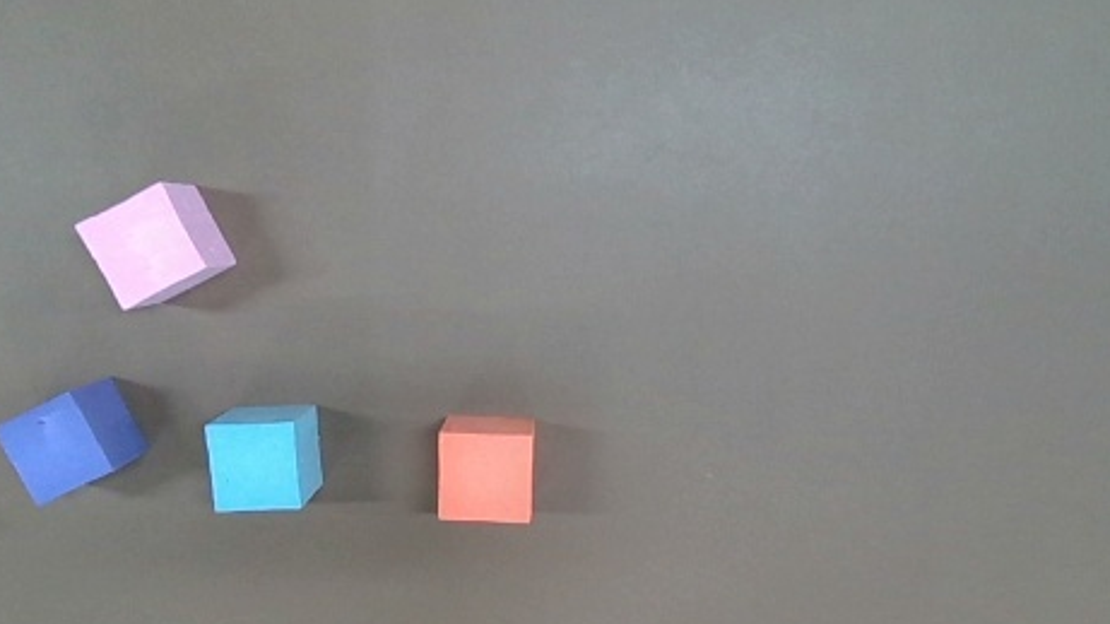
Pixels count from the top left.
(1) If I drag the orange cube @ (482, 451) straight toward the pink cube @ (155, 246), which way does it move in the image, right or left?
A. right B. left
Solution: B
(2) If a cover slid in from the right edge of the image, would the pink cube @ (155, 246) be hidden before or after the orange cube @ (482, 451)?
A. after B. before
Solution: A
